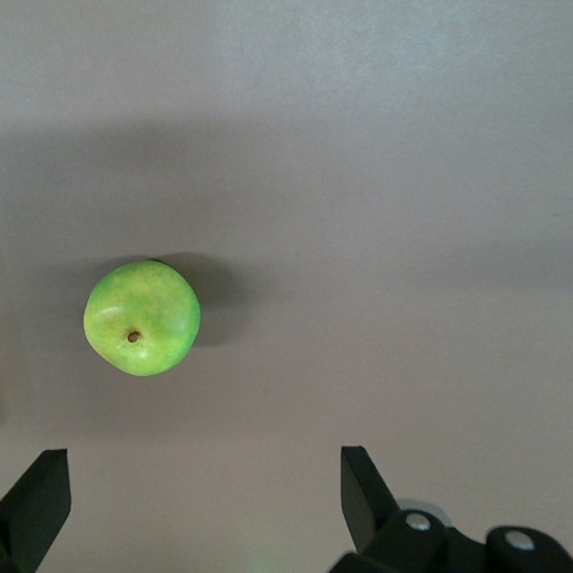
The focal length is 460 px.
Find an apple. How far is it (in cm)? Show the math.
Pixel: (142, 318)
Edges: (102, 277), (183, 358)
Span in the image = √((183 − 102)² + (358 − 277)²) = 115 px
Real span ≈ 7.9 cm
Distance = focal length × real span / span in the image = 460 × 7.9 / 115 = 31.6 cm
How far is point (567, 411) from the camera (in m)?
0.393
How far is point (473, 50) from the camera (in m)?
0.291
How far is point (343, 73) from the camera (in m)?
0.301
